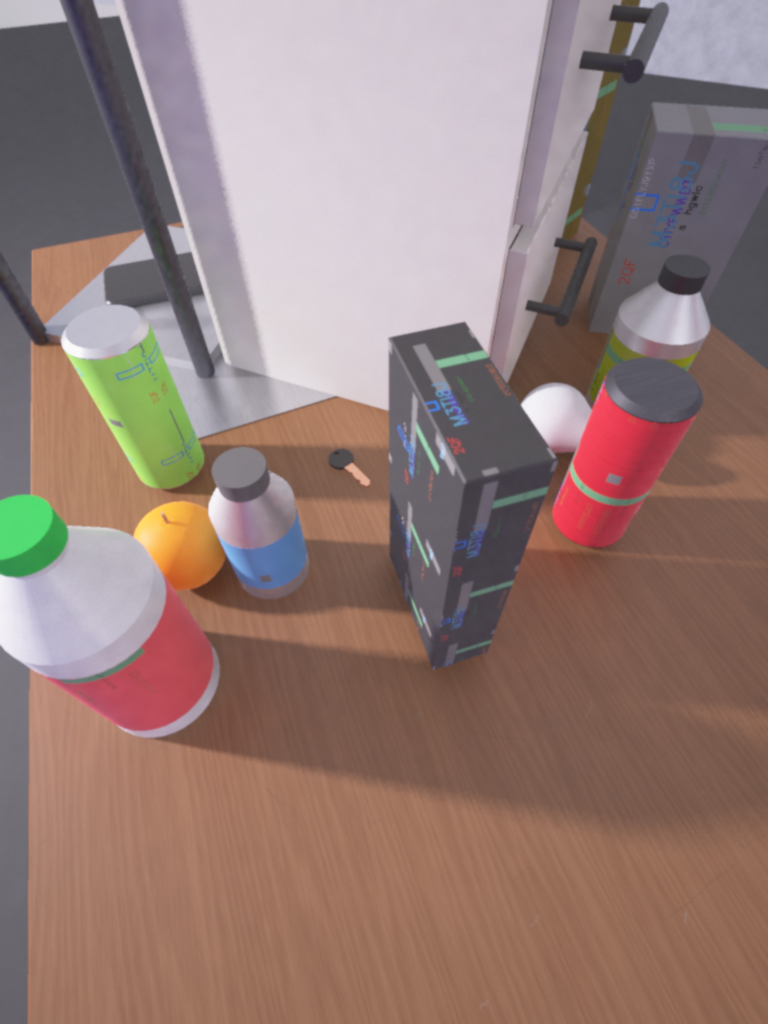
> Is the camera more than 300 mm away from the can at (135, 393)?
Yep.
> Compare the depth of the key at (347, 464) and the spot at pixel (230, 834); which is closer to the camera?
spot at pixel (230, 834)
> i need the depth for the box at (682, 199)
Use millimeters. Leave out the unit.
439
